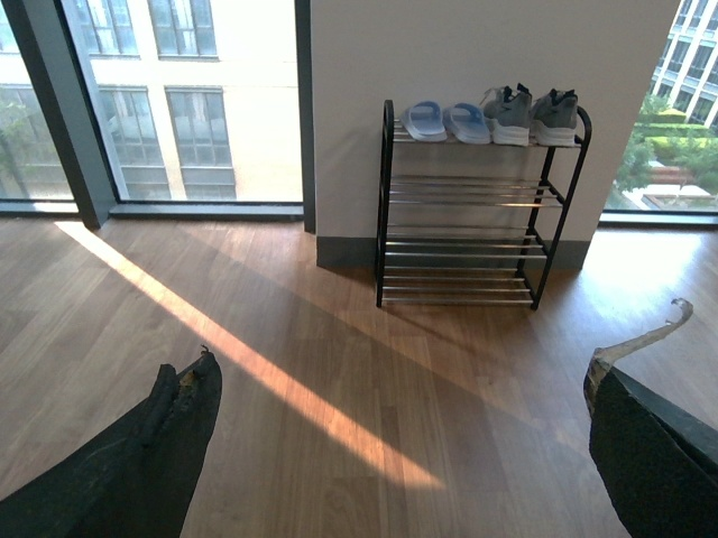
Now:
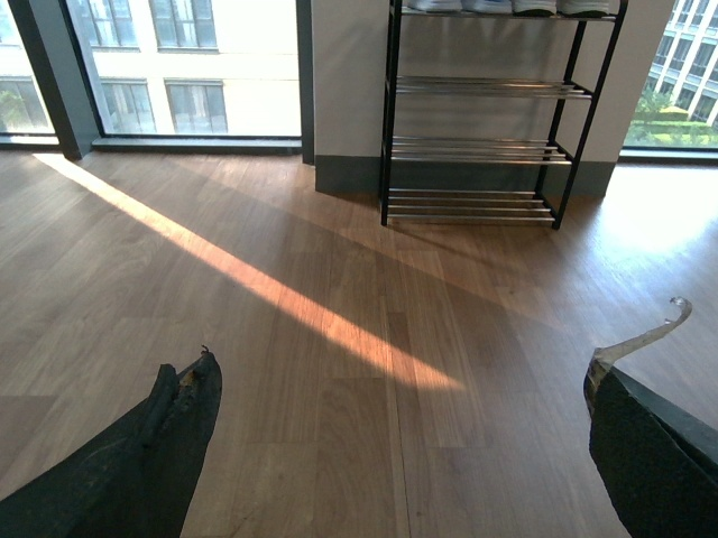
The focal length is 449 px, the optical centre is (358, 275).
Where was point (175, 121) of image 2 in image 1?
[175, 128]
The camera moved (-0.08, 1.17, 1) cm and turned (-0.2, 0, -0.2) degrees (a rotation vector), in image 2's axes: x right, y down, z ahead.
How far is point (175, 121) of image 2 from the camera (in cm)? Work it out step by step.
Match in image 1: (175, 128)
Lens distortion: small
Without the rotation = (175, 128) rotated by (0.2, 0, 0.2) degrees = (175, 126)
Parallax in y = 126 − 121 = 5 px, too small to triangulate
Depth ≈ 164.3 cm
